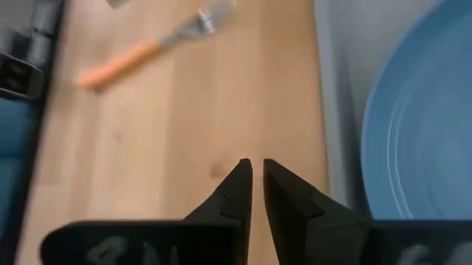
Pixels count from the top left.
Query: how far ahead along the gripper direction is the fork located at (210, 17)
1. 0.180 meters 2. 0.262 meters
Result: 1.
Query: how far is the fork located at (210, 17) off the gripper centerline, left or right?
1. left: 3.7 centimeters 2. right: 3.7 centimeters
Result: 1.
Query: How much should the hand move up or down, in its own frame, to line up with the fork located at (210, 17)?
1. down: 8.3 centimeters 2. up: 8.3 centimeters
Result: 2.
